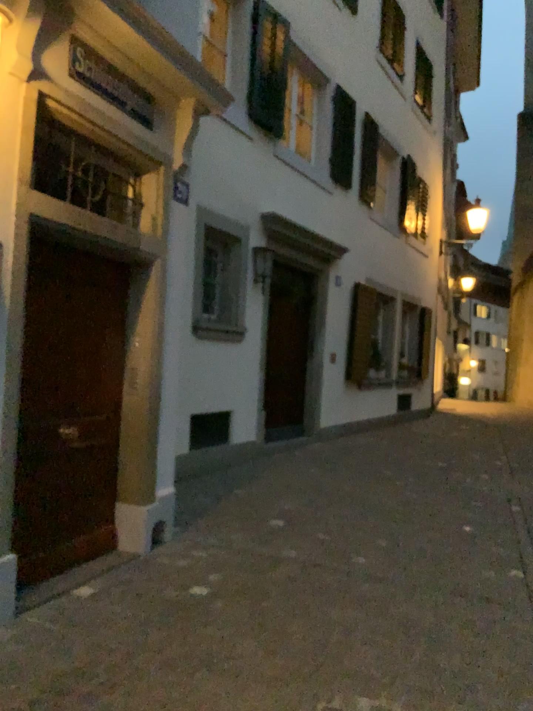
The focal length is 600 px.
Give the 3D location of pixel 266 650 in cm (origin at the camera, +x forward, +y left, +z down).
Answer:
(265, 0, 134)

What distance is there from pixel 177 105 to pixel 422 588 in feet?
10.8

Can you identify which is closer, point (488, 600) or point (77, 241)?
point (77, 241)

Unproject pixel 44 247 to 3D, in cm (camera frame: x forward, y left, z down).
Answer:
(303, 112, -51)

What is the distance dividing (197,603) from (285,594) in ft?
1.63

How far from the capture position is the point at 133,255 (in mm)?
3713

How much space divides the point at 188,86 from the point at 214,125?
3.29 ft

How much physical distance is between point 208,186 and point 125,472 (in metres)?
2.44

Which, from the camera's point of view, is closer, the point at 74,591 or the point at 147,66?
the point at 74,591

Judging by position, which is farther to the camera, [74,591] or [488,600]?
[488,600]

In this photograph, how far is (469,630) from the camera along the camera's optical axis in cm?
300

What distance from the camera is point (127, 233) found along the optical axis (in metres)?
3.52

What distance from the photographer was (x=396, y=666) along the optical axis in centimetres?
261

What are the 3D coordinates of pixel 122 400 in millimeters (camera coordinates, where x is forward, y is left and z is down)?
(3795, 911, 332)

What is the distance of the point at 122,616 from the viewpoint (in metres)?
2.87

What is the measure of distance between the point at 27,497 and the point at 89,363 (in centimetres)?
87

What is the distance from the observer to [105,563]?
3.53 metres

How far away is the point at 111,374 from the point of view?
377cm

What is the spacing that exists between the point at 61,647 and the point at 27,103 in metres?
2.40

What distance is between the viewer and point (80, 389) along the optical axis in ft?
11.3

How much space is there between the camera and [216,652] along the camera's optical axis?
2600 mm
